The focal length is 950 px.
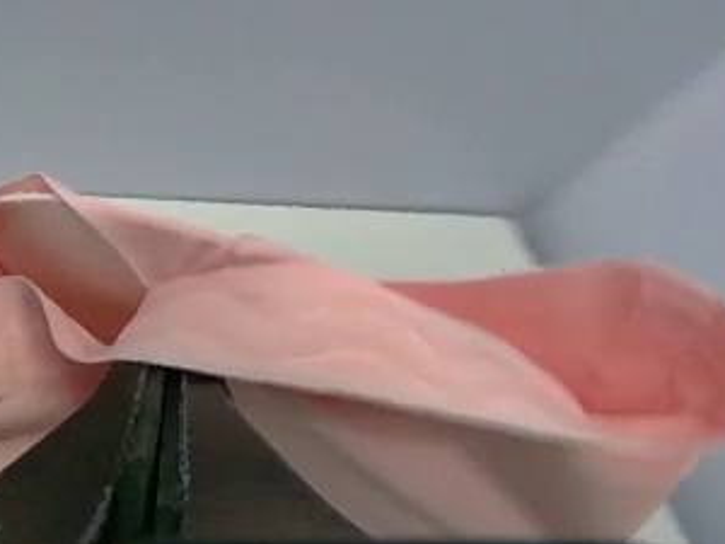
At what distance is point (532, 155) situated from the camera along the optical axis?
37.08 inches

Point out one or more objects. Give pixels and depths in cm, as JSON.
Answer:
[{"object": "bra", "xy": [238, 351], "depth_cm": 13.1}]

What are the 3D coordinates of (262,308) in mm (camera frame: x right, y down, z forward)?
(-15, 5, 137)

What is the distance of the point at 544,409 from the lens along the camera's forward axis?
14.8 centimetres

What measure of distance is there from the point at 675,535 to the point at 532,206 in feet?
1.144

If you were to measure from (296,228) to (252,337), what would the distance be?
70.8cm

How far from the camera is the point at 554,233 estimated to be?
3.495ft

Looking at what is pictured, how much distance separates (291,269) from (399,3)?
0.555 meters

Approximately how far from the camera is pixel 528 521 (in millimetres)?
155

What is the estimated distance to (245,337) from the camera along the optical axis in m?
0.134

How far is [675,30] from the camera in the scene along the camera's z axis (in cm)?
84.2

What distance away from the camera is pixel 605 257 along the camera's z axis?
40.27 inches

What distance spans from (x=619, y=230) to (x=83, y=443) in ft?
3.149

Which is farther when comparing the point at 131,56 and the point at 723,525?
the point at 723,525

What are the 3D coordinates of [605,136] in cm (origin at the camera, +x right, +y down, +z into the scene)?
(23.3, -13.3, 96.6)

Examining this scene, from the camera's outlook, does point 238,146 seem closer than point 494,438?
No

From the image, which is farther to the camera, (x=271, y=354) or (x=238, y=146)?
(x=238, y=146)

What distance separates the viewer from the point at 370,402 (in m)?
0.140
